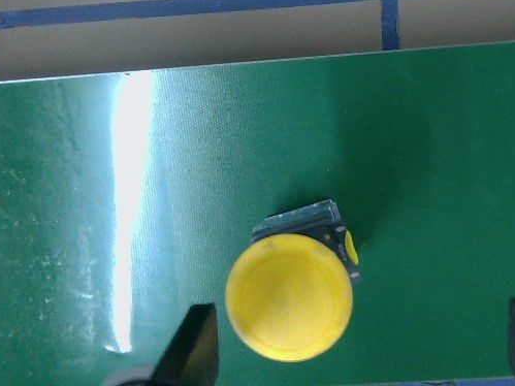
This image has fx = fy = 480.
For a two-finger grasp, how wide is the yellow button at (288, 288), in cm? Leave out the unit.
4.4
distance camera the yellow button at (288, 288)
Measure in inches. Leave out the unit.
6.4
